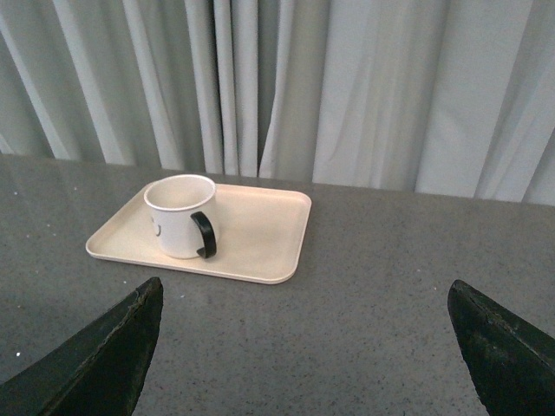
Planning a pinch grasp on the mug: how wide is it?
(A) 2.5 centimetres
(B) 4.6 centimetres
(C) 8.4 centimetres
(C)
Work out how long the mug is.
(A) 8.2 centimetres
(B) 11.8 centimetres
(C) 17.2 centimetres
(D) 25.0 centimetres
(B)
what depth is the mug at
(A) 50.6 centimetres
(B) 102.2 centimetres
(A)
